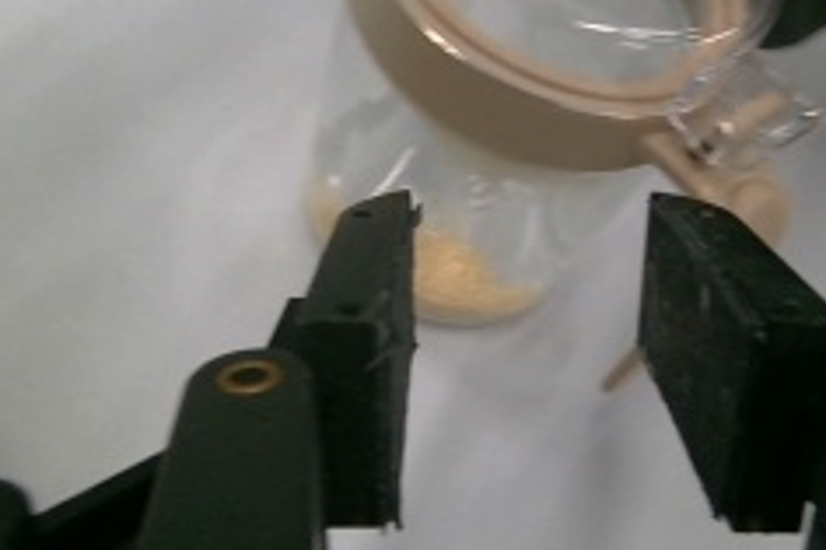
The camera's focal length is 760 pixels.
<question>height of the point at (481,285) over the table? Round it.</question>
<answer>2 centimeters.</answer>
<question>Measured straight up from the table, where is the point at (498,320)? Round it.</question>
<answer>0 centimeters.</answer>
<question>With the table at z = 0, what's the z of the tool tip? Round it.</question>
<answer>9 centimeters.</answer>
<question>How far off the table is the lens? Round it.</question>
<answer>18 centimeters.</answer>
